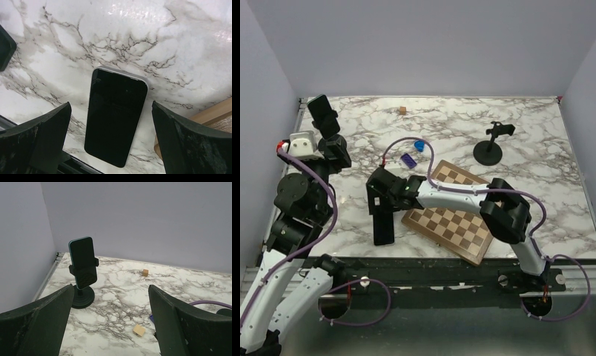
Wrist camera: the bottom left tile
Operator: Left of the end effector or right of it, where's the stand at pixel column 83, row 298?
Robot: Left.
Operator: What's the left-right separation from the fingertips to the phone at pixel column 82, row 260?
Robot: 0.089m left.
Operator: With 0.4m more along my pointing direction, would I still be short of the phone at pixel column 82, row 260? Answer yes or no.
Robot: No.
